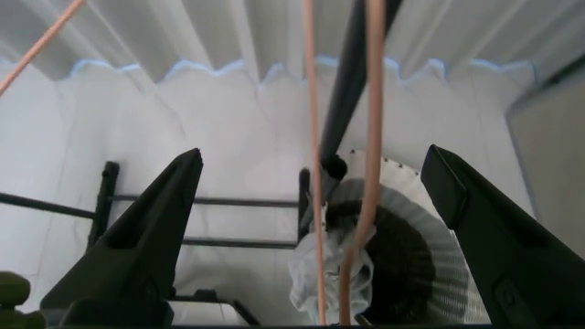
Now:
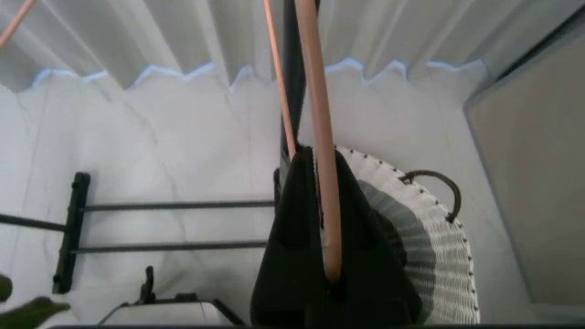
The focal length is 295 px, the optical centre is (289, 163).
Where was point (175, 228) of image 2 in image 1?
[199, 222]
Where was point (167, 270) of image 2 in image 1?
[189, 264]
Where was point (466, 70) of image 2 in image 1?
[511, 74]
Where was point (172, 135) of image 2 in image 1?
[199, 130]
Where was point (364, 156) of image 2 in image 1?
[399, 166]
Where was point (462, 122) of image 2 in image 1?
[503, 129]
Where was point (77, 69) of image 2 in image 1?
[111, 61]
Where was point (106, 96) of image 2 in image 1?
[138, 88]
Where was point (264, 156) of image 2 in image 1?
[290, 156]
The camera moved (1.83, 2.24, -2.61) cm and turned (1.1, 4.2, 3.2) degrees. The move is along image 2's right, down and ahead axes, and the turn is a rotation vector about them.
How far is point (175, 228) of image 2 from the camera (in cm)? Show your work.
In image 1: (199, 222)
Lens distortion: small
Corrected for the turn = (199, 222) rotated by (-1.1, -4.2, -3.2) degrees = (178, 235)
Parallax in y = 235 - 228 = 7 px, too small to triangulate
Depth: about 104.0 cm
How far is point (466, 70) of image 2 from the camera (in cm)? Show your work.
In image 1: (511, 74)
Lens distortion: small
Corrected for the turn = (511, 74) rotated by (-1.1, -4.2, -3.2) degrees = (473, 73)
Parallax in x = 473 - 466 = 7 px, too small to triangulate
Depth: about 132.0 cm
